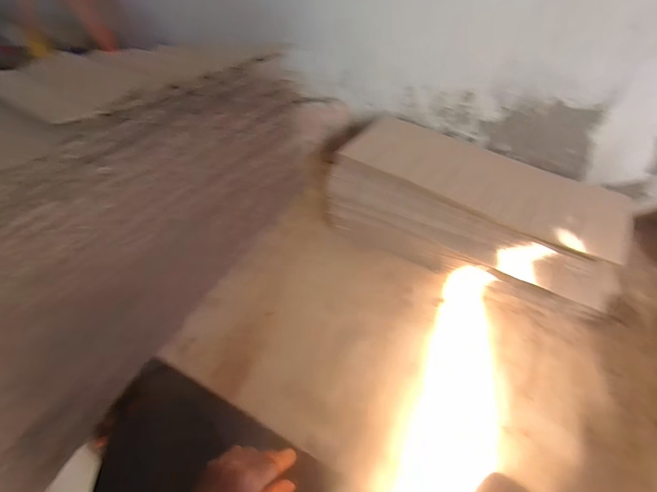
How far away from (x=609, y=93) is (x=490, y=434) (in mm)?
655

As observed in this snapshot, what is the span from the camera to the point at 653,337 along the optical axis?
1.984 ft

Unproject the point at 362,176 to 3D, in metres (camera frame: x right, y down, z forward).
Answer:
(0.068, -0.141, 0.702)

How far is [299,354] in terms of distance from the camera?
22.94 inches

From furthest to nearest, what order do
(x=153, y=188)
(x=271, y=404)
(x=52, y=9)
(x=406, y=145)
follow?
(x=52, y=9), (x=406, y=145), (x=271, y=404), (x=153, y=188)

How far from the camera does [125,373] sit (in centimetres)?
51.2

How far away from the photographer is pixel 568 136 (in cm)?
74.1

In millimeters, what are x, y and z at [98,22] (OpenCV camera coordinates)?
(-605, -589, 914)

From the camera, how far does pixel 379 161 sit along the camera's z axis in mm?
704

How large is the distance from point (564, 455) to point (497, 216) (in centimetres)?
37.5

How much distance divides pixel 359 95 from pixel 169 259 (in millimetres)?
681

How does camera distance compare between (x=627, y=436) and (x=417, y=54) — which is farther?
(x=417, y=54)

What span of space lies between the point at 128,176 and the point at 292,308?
0.341 m

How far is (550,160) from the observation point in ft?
2.578

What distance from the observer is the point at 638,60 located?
1.977 feet

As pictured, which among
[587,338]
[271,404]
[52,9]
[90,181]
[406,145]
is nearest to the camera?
[90,181]

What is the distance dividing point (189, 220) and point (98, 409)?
296 mm

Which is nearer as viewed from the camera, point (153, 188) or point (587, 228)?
point (153, 188)

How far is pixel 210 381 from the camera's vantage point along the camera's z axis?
1.785 feet

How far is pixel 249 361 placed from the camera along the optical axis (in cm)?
57.3

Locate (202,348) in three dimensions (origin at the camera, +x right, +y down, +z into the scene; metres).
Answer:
(-0.207, 0.169, 0.574)

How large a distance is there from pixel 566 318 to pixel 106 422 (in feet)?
2.657

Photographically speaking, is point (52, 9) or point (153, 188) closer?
point (153, 188)
